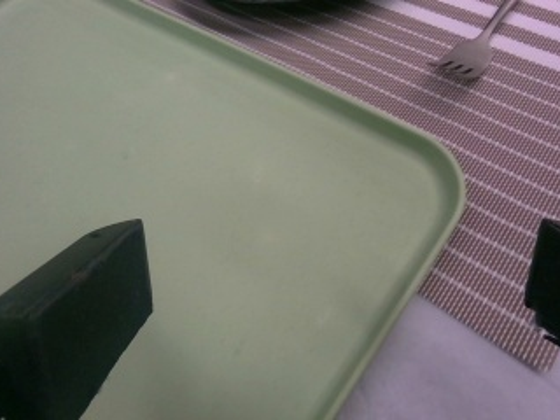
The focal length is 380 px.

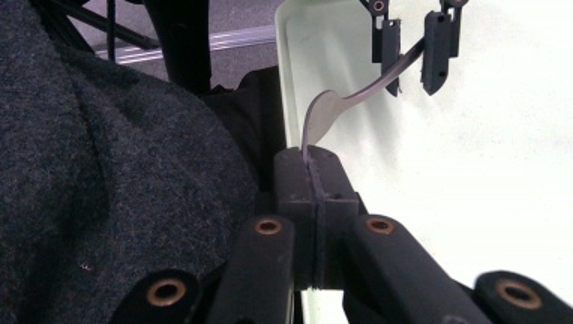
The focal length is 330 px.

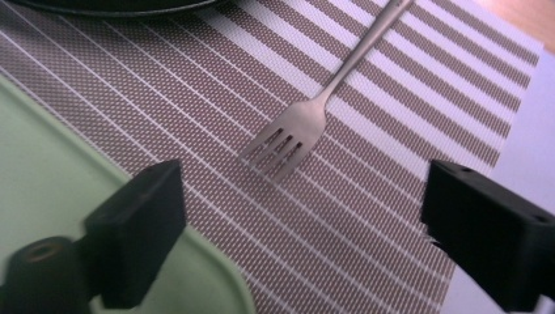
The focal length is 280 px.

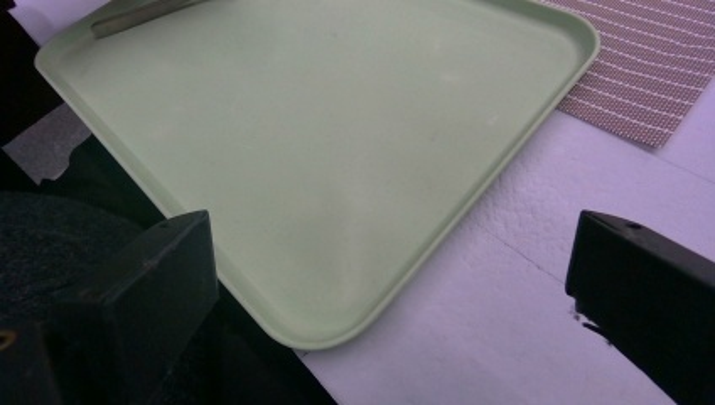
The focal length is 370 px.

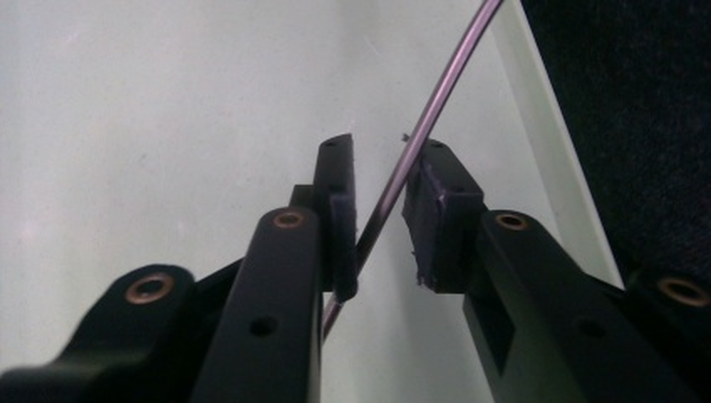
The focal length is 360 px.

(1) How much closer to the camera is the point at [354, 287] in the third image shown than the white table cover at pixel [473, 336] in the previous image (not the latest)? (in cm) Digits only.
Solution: 4.3
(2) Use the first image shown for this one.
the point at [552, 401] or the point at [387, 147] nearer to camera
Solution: point at [552, 401]
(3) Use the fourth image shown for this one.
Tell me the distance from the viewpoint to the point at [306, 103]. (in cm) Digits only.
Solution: 25.0
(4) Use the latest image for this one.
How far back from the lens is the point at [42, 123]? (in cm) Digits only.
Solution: 17.3
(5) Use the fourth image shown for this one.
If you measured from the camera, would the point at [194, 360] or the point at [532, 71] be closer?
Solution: point at [194, 360]
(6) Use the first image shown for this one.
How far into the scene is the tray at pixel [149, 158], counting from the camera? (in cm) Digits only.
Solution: 21.3
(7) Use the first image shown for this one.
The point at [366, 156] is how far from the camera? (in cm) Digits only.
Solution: 18.9
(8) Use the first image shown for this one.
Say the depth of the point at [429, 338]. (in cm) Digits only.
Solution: 14.9
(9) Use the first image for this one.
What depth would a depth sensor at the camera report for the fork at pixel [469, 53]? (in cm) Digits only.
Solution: 21.2
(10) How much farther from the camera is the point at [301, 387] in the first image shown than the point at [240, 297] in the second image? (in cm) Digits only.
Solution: 9.3
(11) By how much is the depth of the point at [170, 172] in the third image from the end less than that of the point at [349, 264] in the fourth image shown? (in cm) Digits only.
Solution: 10.4
